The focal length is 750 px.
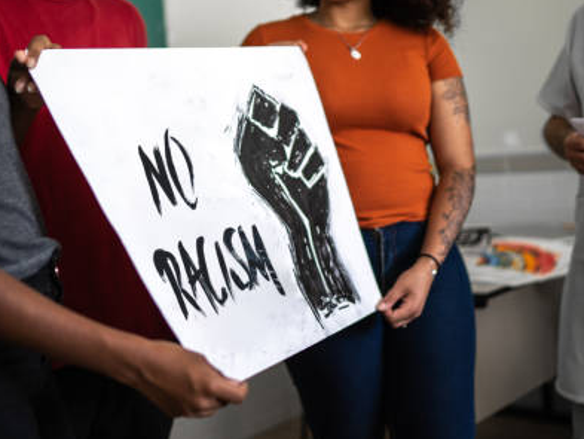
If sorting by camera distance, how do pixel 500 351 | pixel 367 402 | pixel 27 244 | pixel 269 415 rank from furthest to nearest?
pixel 269 415
pixel 500 351
pixel 367 402
pixel 27 244

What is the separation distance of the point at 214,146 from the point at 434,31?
2.31 ft

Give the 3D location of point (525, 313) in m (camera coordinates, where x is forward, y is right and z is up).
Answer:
(2.40, 0.72, -0.29)

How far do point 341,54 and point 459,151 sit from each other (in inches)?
12.4

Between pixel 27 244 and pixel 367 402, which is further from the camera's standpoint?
pixel 367 402

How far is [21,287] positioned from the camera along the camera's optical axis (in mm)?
785

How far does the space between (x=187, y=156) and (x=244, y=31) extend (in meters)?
1.98

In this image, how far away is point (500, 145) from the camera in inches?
127

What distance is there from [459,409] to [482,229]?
1488mm

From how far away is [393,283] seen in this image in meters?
1.41

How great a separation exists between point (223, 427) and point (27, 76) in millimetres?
2116

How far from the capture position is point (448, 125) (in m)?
1.52

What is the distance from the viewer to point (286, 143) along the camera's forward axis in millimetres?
1167

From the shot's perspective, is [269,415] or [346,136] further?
[269,415]

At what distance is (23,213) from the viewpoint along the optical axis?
0.86 m

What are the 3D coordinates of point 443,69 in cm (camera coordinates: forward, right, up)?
(151, 30, 30)

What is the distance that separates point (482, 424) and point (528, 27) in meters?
1.62

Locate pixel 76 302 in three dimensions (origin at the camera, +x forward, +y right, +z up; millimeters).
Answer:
(1182, -347, -134)

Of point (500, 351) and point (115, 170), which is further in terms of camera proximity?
point (500, 351)

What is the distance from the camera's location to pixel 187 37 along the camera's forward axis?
8.64ft

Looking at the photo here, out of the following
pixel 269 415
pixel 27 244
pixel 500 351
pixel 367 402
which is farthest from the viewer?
pixel 269 415

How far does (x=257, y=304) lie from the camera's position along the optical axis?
41.0 inches

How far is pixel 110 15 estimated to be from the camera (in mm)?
1257
